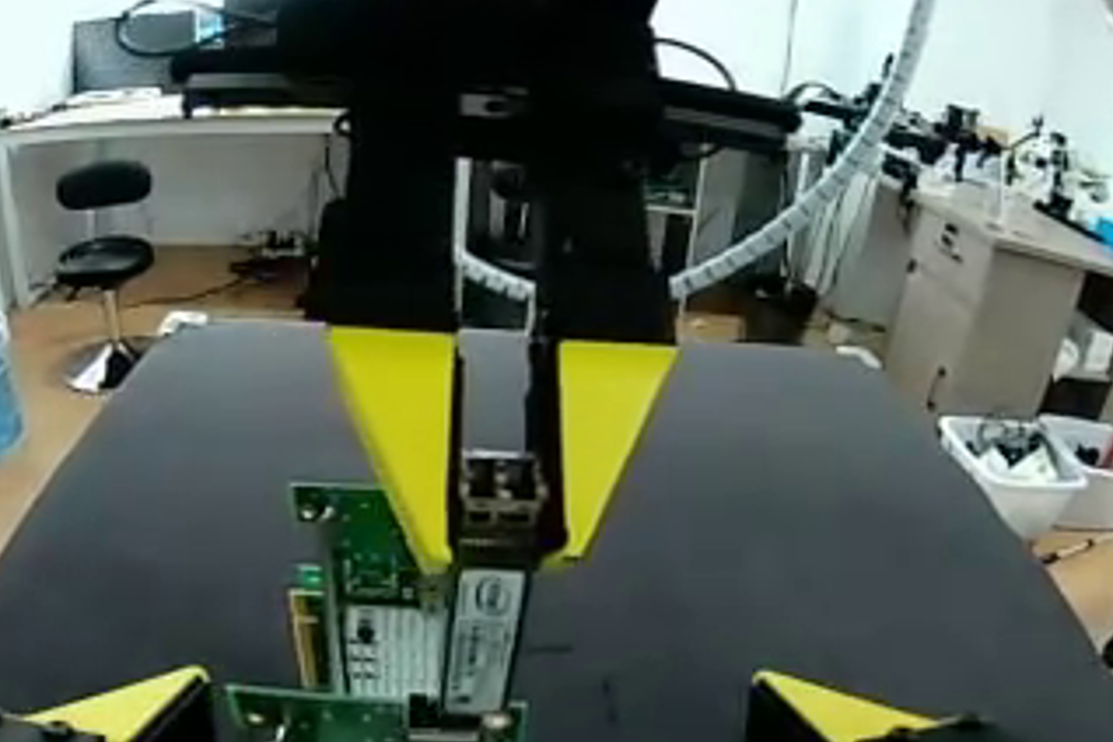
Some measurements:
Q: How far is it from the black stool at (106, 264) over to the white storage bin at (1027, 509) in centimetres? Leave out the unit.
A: 258.3
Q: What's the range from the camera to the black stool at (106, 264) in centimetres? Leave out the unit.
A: 187.0
